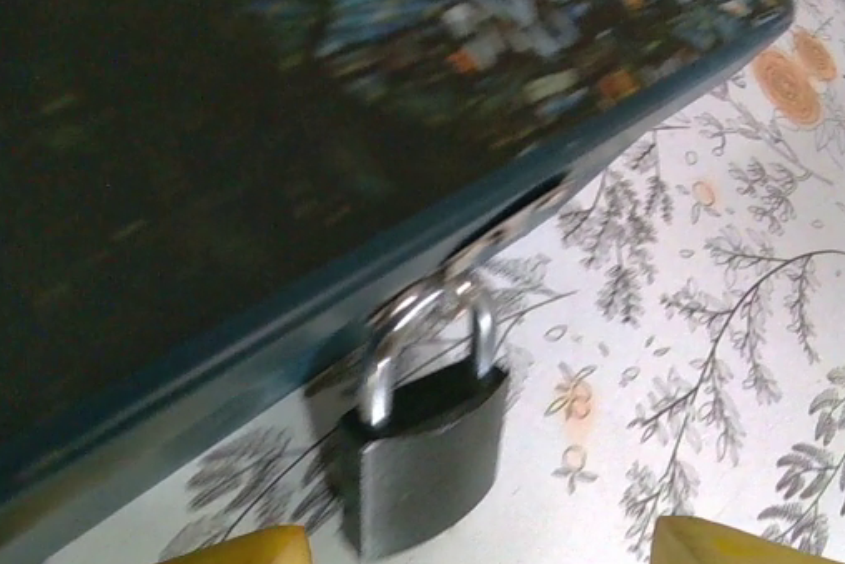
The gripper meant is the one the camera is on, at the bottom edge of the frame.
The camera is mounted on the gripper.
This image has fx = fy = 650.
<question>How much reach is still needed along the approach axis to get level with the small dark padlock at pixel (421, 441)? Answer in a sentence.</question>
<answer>For the fingertips to be even with the small dark padlock at pixel (421, 441), the arm must advance 1.4 centimeters.</answer>
